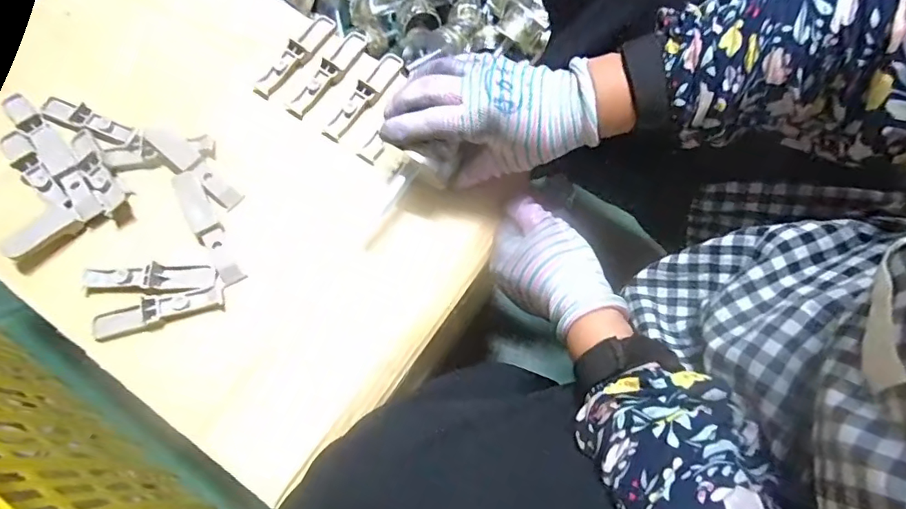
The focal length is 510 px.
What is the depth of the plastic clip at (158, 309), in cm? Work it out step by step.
Opposite edges: (91, 329), (223, 292)
Actual size ≈ 10.5 cm
Size in pixels = √((223 - 91)² + (329 - 292)²) = 137 px
Depth = focal length × actual size / size in pixels = 510 × 10.5 / 137 = 39.1 cm
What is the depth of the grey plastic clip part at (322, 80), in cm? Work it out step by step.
Opposite edges: (361, 33), (292, 115)
Actual size ≈ 9.7 cm
Size in pixels = √((361 - 292)² + (115 - 33)²) = 107 px
Depth = focal length × actual size / size in pixels = 510 × 9.7 / 107 = 46.2 cm
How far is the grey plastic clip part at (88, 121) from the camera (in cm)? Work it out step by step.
Opposite edges: (43, 104), (135, 136)
Actual size ≈ 8.5 cm
Size in pixels = √((135 - 43)² + (136 - 104)²) = 97 px
Depth = focal length × actual size / size in pixels = 510 × 8.5 / 97 = 44.7 cm
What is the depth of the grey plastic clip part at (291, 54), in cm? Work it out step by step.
Opposite edges: (255, 93), (329, 18)
Actual size ≈ 9.8 cm
Size in pixels = √((329 - 255)² + (93 - 18)²) = 105 px
Depth = focal length × actual size / size in pixels = 510 × 9.8 / 105 = 47.6 cm
